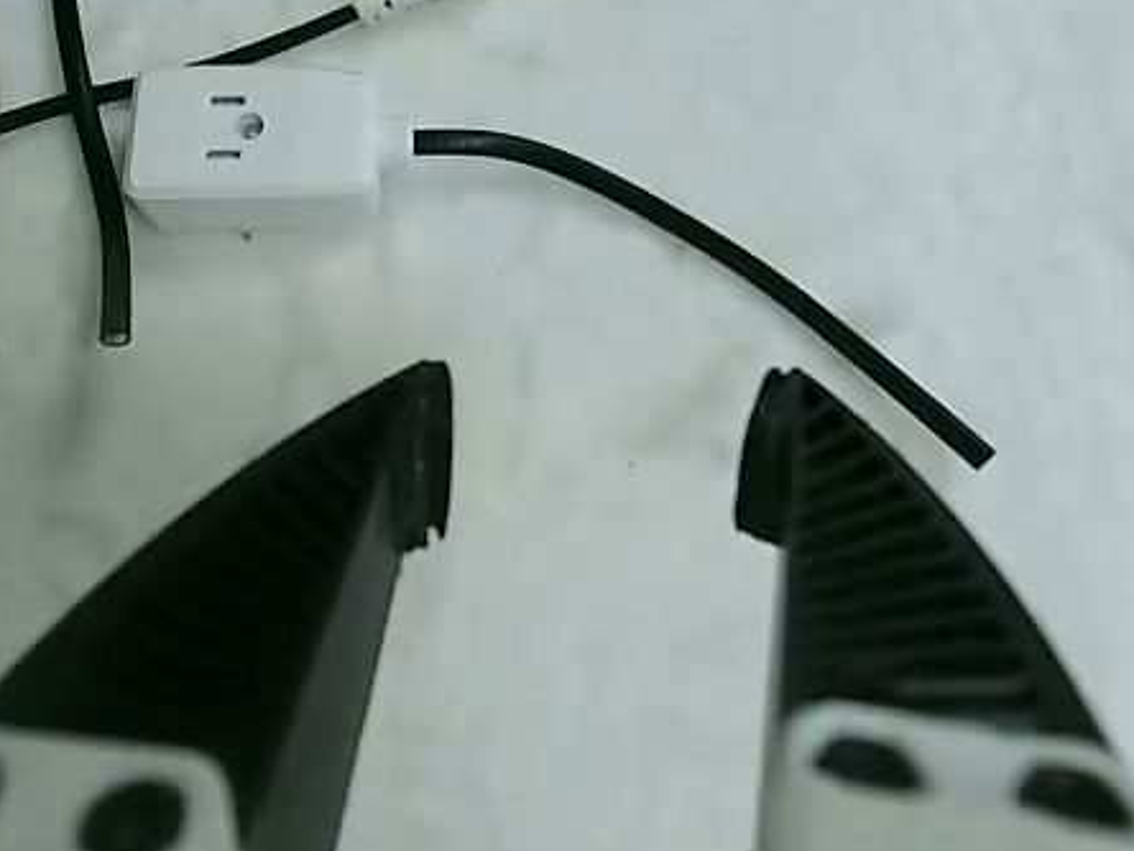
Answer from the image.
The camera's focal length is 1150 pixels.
Q: How wide do my fingers need to spread to hold the outlet socket? A rough figure will do. Tell me briefly.
A: Something like 3 cm.
Q: Longest side of the outlet socket — how long? A rough figure will do. Tell me briefly.
A: 5 cm end to end.
